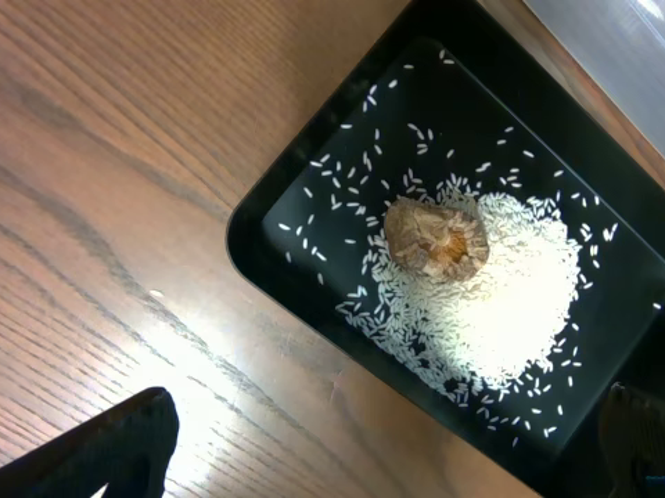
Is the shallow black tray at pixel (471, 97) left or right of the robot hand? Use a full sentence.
In the photo, the shallow black tray at pixel (471, 97) is found to the right of the gripper.
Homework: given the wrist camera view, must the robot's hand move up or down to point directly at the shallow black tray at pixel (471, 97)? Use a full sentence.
In my own camera frame, to point at the shallow black tray at pixel (471, 97) I have to go up.
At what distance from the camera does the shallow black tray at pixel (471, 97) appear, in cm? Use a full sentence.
Looking through the camera, the shallow black tray at pixel (471, 97) is about 27.6 centimeters away.
